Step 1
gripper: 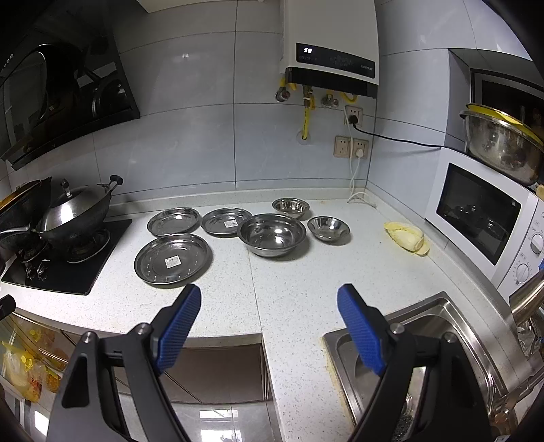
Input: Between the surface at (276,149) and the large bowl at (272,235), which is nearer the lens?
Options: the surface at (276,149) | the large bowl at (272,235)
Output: the large bowl at (272,235)
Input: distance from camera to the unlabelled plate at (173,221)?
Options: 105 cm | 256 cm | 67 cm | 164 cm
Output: 67 cm
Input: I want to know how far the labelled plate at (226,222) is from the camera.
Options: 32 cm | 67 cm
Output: 67 cm
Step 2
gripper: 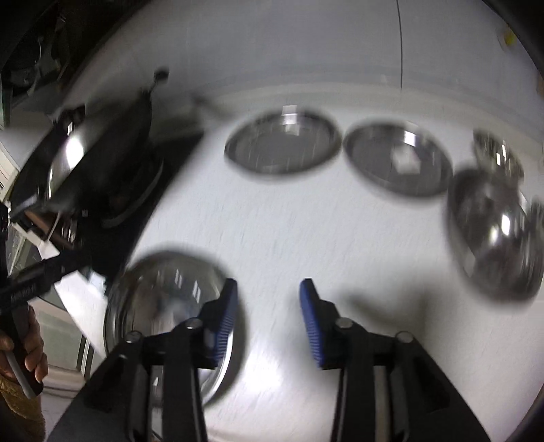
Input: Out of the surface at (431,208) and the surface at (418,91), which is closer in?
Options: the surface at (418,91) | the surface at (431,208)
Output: the surface at (431,208)
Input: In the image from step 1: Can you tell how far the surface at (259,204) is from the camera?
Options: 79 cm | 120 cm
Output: 79 cm
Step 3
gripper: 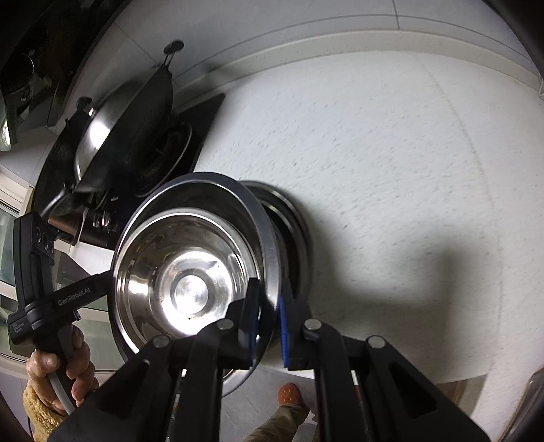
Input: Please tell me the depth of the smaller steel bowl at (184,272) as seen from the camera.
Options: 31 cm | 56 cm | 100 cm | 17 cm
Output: 17 cm
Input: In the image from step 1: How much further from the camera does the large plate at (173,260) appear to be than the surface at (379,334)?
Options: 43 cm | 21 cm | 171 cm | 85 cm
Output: 43 cm
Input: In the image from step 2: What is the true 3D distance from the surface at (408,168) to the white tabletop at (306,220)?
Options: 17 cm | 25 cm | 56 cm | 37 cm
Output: 17 cm
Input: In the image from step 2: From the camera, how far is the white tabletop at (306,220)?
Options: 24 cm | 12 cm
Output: 24 cm
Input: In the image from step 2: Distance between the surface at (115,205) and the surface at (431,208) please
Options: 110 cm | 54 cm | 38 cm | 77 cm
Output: 54 cm
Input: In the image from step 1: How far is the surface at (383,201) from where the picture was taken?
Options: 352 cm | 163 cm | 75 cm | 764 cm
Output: 75 cm
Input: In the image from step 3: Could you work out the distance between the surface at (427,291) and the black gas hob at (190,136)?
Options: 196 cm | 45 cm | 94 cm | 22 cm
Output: 45 cm
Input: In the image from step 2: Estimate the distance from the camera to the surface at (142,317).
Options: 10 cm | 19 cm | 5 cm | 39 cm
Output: 19 cm
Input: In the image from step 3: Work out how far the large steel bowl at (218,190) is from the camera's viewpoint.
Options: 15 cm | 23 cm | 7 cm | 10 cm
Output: 15 cm
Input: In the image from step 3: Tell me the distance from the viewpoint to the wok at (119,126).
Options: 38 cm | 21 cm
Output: 21 cm
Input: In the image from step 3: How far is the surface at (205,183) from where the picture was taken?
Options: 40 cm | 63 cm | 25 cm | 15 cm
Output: 15 cm
